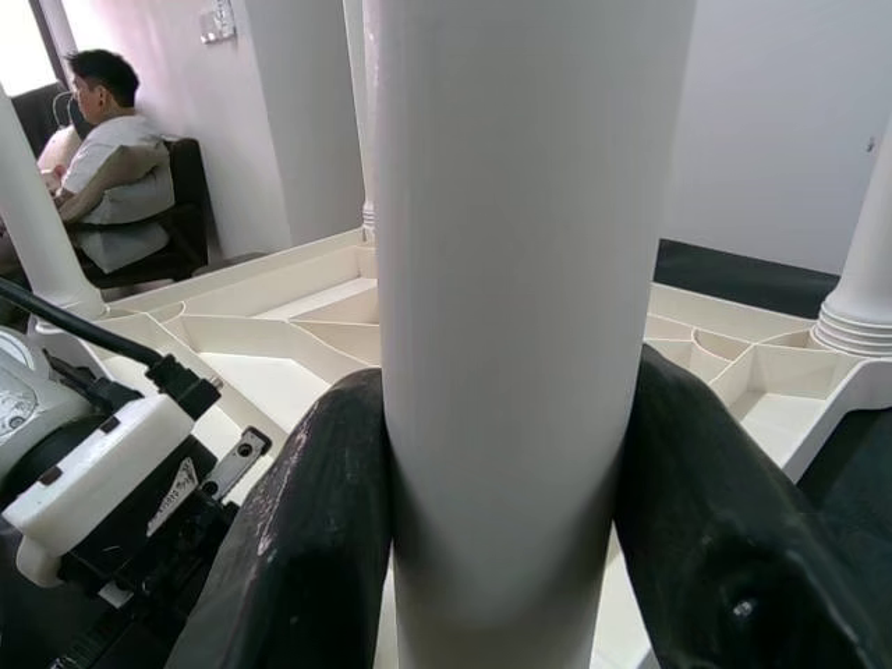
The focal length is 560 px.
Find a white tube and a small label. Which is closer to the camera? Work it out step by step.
White tube: at (527, 112), depth ≈ 5.5 cm
Small label: at (187, 480), depth ≈ 17.6 cm
Compare the depths: 5.5 < 17.6
Answer: white tube
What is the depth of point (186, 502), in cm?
20.1
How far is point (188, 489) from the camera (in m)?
0.177
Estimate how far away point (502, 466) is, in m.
0.064
